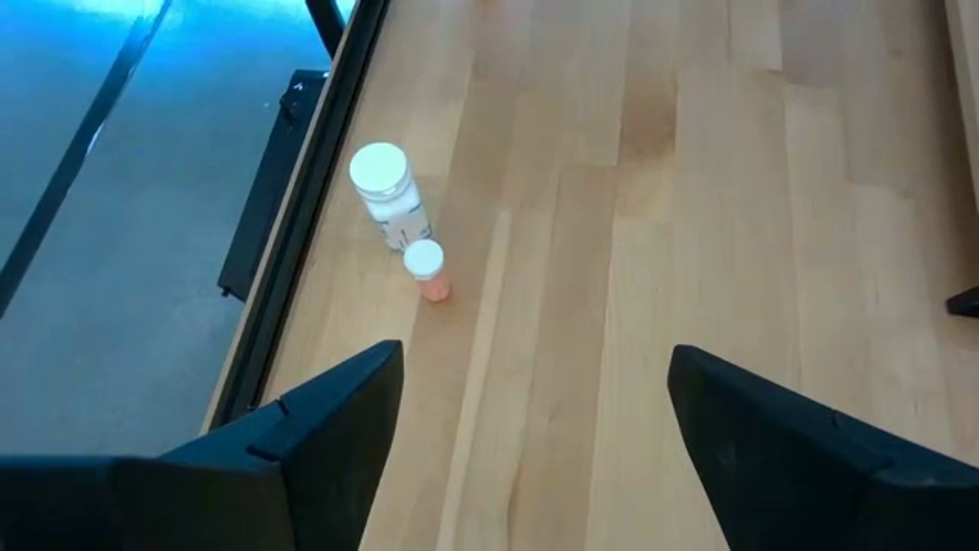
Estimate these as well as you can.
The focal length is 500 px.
<question>Could you estimate how far the white-capped medicine bottle near (384, 187) is from the fingertips of the gripper?</question>
<answer>about 24.4 centimeters</answer>
